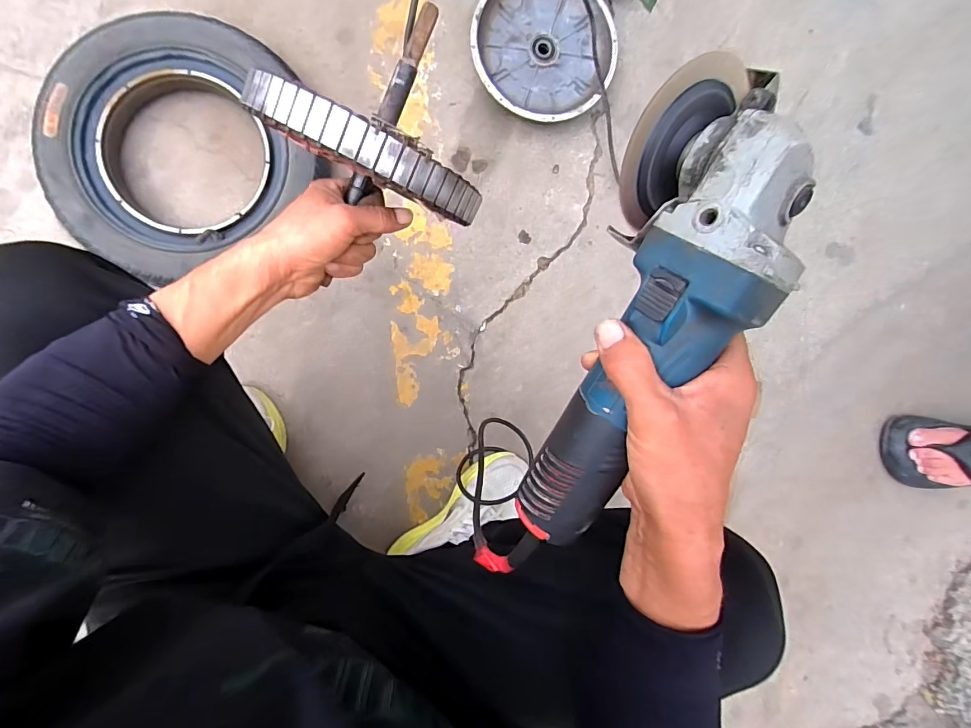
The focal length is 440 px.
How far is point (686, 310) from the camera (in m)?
0.211
